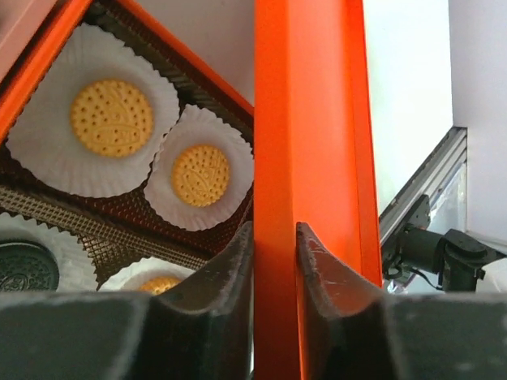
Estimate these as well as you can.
### After a horizontal flip of this frame, like a selfie preview, where would the orange cookie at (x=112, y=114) appear: left or right?
Right.

### The orange cookie would end up on which side, left or right, if the picture were turned through 360°?
Left.

